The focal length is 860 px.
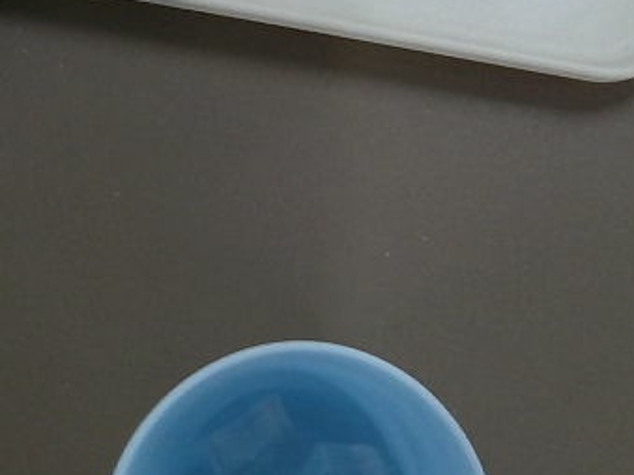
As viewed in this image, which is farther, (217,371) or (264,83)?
(264,83)

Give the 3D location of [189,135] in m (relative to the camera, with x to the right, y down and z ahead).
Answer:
(-0.039, -0.032, 0.265)

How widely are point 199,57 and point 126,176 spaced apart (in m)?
0.045

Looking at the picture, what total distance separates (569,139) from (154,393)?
0.492ft

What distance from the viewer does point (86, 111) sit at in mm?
263

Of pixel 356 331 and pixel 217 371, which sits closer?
pixel 217 371

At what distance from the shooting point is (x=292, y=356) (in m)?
0.178

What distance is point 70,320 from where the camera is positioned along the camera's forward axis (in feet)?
0.828

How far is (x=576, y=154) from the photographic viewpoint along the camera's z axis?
0.903ft

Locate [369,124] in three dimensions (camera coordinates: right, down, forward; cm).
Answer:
(1.6, -3.5, 27.1)

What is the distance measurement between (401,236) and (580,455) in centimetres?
8.2

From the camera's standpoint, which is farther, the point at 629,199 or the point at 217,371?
the point at 629,199

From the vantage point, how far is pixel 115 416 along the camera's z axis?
249 mm

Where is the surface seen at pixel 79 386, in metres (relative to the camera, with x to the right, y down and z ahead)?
(-0.069, 0.043, 0.249)

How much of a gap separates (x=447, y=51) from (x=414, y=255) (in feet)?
0.210

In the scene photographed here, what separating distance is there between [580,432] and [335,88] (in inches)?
4.98

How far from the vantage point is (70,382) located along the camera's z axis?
24.9 cm

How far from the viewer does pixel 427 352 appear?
26.0 centimetres

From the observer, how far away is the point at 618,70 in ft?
0.881

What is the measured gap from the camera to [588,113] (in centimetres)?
27.8

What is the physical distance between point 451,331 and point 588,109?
0.084m
